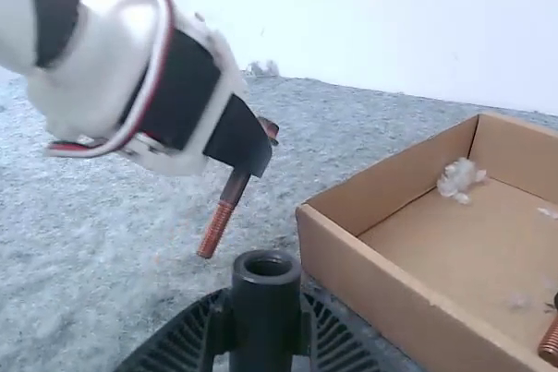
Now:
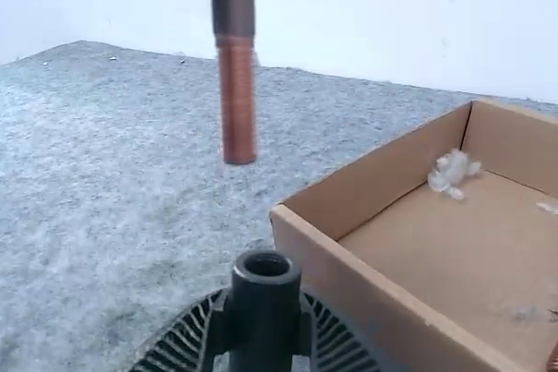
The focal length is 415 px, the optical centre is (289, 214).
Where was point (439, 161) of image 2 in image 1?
[447, 168]
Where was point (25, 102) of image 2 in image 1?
hidden
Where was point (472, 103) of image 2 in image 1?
[479, 116]
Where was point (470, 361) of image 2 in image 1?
[467, 335]
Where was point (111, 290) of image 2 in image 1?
[152, 277]
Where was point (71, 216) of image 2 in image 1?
[112, 213]
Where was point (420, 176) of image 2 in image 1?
[430, 182]
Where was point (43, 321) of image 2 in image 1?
[94, 302]
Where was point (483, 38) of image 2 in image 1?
[493, 53]
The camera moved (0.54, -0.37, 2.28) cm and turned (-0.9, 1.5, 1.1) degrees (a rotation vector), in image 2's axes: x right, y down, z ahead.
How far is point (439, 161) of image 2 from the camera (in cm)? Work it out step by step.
Same point in image 1: (447, 168)
Lens distortion: small
With the camera's turn undone = (447, 168) rotated by (0.9, -1.5, -1.1) degrees = (434, 159)
Parallax in x = 434 − 439 = -5 px, too small to triangulate
Depth by eye ≈ 23.5 cm
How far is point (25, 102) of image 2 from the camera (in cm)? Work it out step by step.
Same point in image 1: hidden, so can't triangulate
Depth by eye ≈ 40.6 cm
